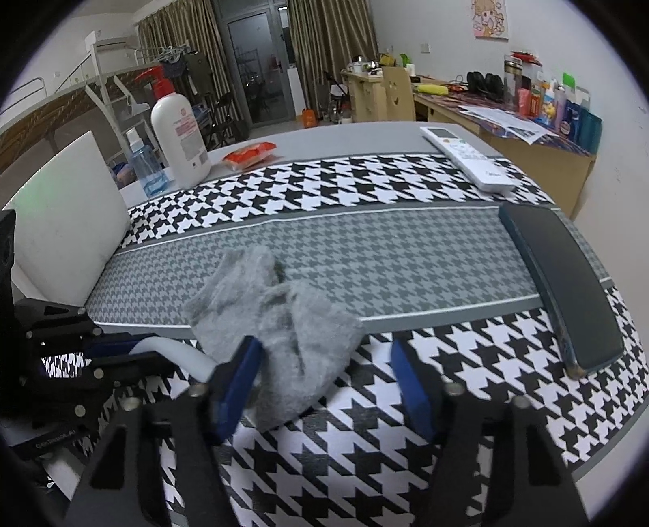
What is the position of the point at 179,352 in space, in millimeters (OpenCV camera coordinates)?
(-79, 41, 115)

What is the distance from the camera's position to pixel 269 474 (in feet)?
0.293

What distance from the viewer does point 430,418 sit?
0.212 feet

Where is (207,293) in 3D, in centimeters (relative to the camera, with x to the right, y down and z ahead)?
(-7.9, 1.2, 15.4)

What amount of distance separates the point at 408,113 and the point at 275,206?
33.48 inches

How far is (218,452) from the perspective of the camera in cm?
9.7

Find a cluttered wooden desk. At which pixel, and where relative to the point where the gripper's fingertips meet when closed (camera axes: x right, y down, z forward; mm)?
[506, 133], offset (404, -354, 245)

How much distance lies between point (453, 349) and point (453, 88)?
1.223 meters

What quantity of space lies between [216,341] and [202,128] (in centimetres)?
361.6

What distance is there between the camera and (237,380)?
84 mm

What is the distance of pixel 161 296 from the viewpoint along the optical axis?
176mm

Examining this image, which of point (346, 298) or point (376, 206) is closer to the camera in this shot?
point (346, 298)

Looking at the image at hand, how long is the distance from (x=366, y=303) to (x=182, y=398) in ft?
0.368

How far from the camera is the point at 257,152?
0.297 metres

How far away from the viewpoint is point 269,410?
0.104 metres

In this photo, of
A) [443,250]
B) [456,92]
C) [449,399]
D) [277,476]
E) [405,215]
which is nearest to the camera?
[449,399]

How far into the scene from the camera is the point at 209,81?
2.398 metres

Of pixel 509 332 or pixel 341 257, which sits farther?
pixel 341 257
